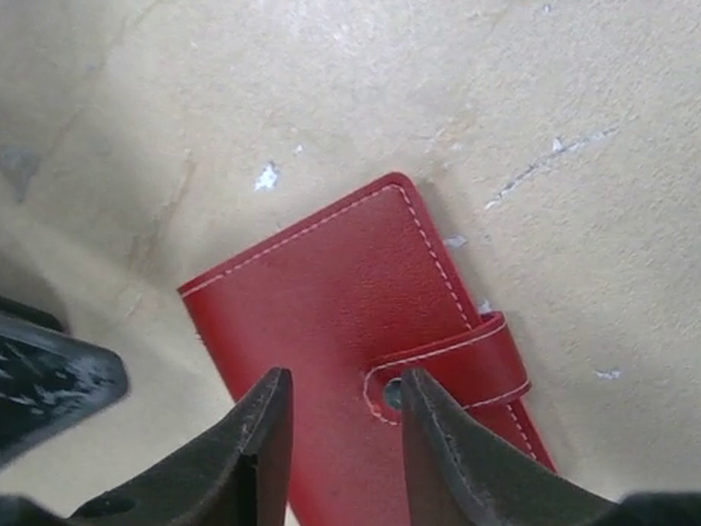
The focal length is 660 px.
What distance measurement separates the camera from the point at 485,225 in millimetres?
174

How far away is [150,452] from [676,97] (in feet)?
0.62

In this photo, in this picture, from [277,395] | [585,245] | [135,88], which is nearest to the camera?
[277,395]

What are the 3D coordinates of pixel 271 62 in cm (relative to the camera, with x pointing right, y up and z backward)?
(-2.1, 5.4, -18.1)

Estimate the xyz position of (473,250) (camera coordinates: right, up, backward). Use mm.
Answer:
(33, 3, -176)

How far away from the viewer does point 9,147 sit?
0.21 metres

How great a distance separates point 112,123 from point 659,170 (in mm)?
151

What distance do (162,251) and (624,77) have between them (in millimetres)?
136

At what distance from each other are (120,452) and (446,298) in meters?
0.13

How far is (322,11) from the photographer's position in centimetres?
17.5

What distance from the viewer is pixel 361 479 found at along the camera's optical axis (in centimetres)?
17.9

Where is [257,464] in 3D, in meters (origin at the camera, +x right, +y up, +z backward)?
(-0.013, -0.028, -0.090)

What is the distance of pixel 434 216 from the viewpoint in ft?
0.58

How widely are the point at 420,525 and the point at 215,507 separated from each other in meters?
0.05

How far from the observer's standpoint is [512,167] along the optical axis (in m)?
0.17

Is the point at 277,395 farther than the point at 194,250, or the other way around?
the point at 194,250

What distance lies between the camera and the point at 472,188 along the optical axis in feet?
0.57

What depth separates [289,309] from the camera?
0.17m

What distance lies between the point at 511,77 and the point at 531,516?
12.4cm

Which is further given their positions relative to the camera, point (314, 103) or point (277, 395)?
point (314, 103)

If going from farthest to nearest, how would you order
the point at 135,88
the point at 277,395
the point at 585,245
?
the point at 135,88 > the point at 585,245 > the point at 277,395

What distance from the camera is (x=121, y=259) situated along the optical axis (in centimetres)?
20.6

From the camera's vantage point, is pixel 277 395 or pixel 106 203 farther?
pixel 106 203
